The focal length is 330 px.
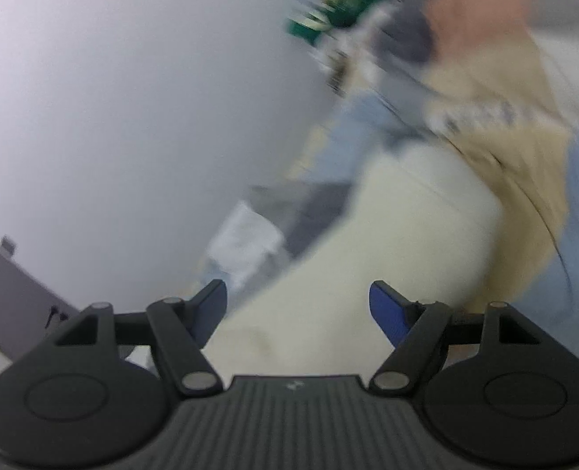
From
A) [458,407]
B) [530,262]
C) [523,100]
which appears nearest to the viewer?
[458,407]

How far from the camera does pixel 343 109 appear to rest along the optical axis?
663 millimetres

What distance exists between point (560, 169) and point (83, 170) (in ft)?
4.684

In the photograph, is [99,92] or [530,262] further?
[99,92]

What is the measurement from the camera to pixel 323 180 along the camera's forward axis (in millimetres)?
563

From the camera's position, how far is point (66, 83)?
96.5cm

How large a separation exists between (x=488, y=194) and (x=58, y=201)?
4.905 feet

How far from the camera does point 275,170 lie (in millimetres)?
1252

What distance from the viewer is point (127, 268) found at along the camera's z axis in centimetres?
134.7

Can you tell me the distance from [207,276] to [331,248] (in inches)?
21.23

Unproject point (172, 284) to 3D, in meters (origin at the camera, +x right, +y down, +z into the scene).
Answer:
(-0.528, 0.227, 1.412)

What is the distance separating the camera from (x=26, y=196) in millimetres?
1126

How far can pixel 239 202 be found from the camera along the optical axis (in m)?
1.288

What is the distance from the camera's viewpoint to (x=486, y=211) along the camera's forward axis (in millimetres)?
199

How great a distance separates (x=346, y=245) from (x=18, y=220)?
5.238ft

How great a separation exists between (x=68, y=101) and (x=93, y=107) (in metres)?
0.126

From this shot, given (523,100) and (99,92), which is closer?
(523,100)

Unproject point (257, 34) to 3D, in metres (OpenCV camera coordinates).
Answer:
(-0.120, -0.713, 1.011)

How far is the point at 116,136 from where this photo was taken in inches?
43.23

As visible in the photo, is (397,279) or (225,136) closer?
(397,279)

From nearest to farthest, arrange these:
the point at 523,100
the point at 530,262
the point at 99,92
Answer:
the point at 530,262 < the point at 523,100 < the point at 99,92

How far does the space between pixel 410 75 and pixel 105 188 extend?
119.4cm

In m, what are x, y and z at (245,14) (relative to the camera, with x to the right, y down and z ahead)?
(-0.163, -0.779, 0.972)
